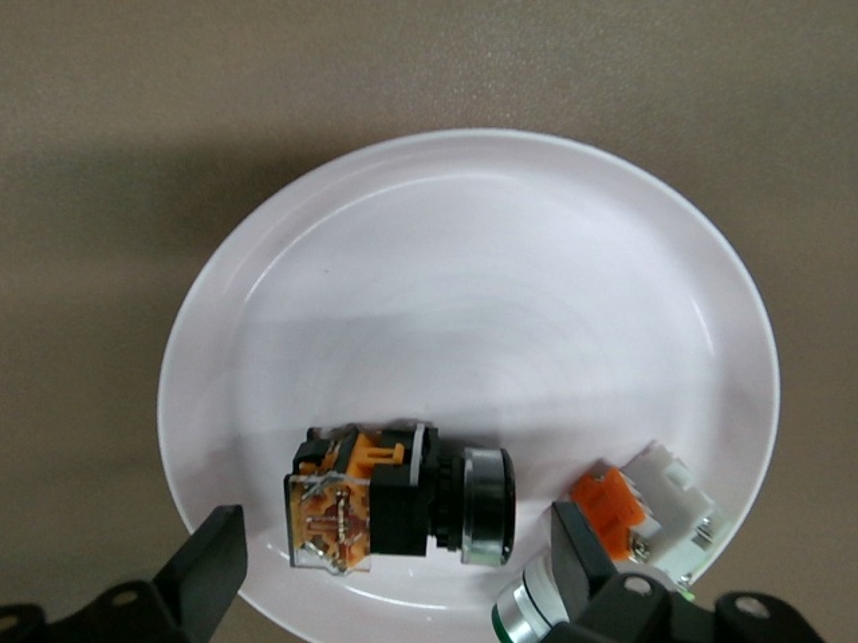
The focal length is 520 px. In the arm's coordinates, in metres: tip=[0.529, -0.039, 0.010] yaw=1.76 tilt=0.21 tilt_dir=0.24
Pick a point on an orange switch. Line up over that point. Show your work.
Orange switch: at (389, 503)
Where the gripper would land: (397, 512)
Error right in the picture ≈ -0.001 m
Error up in the picture ≈ 0.015 m
Picture right, in the arm's axes = (cos(yaw), sin(yaw)) = (cos(1.76), sin(1.76)) = (-0.188, 0.982)
Picture up, in the arm's axes = (-sin(yaw), cos(yaw)) = (-0.982, -0.188)
Move = error right × picture right + error up × picture up = -0.001 × (-0.188, 0.982) + 0.015 × (-0.982, -0.188) = (-0.015, -0.004) m
Target = tip + move = (0.529, -0.039) + (-0.015, -0.004) = (0.514, -0.043) m
Distance to move = √((-0.015)² + (-0.004)²) = 0.016 m
Lined up already (within 0.02 m)? 0.016 < 0.02, so yes
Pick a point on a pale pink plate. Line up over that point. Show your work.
Pale pink plate: at (469, 268)
Where the gripper would land: (397, 512)
Error right in the picture ≈ 0.023 m
Error up in the picture ≈ 0.075 m
Picture right, in the arm's axes = (cos(yaw), sin(yaw)) = (cos(1.76), sin(1.76)) = (-0.188, 0.982)
Picture up, in the arm's axes = (-sin(yaw), cos(yaw)) = (-0.982, -0.188)
Move = error right × picture right + error up × picture up = 0.023 × (-0.188, 0.982) + 0.075 × (-0.982, -0.188) = (-0.078, 0.008) m
Target = tip + move = (0.529, -0.039) + (-0.078, 0.008) = (0.451, -0.031) m
Distance to move = √((-0.078)² + 0.008²) = 0.078 m
Lined up already (within 0.02 m)? 0.078 ≥ 0.02, so no
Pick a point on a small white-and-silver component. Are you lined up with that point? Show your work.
Small white-and-silver component: at (644, 529)
Where the gripper would land: (397, 512)
Error right in the picture ≈ 0.073 m
Error up in the picture ≈ 0.002 m
Picture right, in the arm's axes = (cos(yaw), sin(yaw)) = (cos(1.76), sin(1.76)) = (-0.188, 0.982)
Picture up, in the arm's axes = (-sin(yaw), cos(yaw)) = (-0.982, -0.188)
Move = error right × picture right + error up × picture up = 0.073 × (-0.188, 0.982) + 0.002 × (-0.982, -0.188) = (-0.016, 0.071) m
Target = tip + move = (0.529, -0.039) + (-0.016, 0.071) = (0.513, 0.032) m
Distance to move = √((-0.016)² + 0.071²) = 0.073 m
Lined up (within 0.02 m)? 0.073 ≥ 0.02, so no
